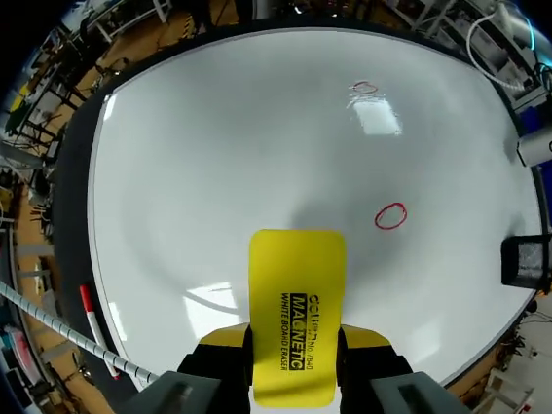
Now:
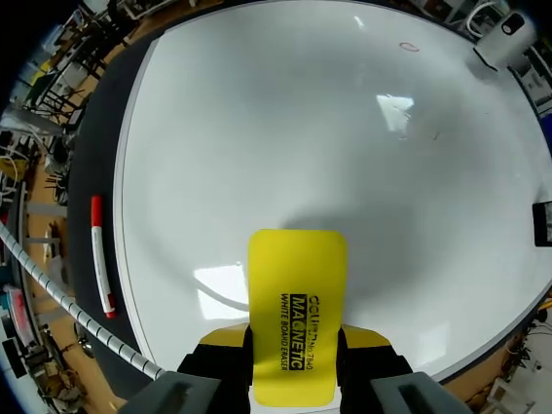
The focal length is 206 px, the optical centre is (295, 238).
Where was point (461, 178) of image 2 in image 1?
[408, 256]
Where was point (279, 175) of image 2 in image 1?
[222, 290]
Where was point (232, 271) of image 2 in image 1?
hidden
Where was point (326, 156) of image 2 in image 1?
hidden
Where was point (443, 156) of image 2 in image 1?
[387, 239]
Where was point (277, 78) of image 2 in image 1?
[211, 176]
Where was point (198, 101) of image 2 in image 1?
[144, 206]
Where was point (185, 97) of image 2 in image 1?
[133, 199]
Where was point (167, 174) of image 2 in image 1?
[136, 281]
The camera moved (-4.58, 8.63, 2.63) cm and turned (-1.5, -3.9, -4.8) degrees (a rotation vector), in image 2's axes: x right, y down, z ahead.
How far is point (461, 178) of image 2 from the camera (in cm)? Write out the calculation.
Match in image 1: (408, 256)
Lens distortion: too large to triangulate
Depth ~ 15.4 cm
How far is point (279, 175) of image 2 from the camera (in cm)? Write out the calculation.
Match in image 1: (222, 290)
Lens distortion: small
Corrected for the turn = (222, 290) rotated by (1.5, 3.9, 4.8) degrees = (234, 278)
Parallax in y = 278 - 175 = 103 px
Pixels from centre = 278 - 238 = 40 px
Depth = (focal length * move down - pixels from centre * move ahead) / parallax = (206 * 8.63 - 40 * 2.63) / 103 = (1777.78 - 105.2) / 103 = 1672.58 / 103 = 16.2 cm
